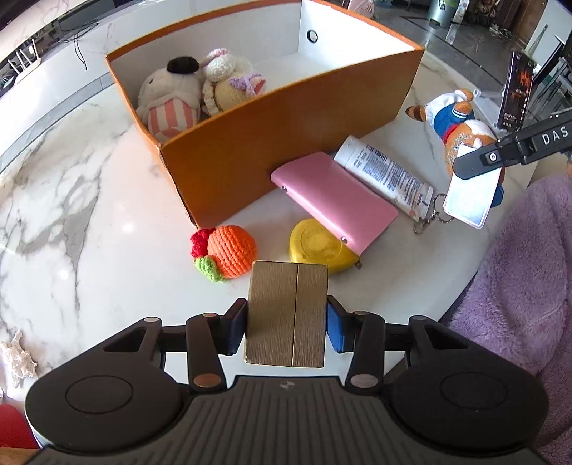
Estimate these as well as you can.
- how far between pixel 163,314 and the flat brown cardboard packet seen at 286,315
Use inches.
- 5.0 in
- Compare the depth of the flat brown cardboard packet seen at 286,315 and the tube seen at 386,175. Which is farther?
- the tube
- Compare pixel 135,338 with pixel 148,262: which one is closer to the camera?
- pixel 135,338
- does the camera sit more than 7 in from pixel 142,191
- yes
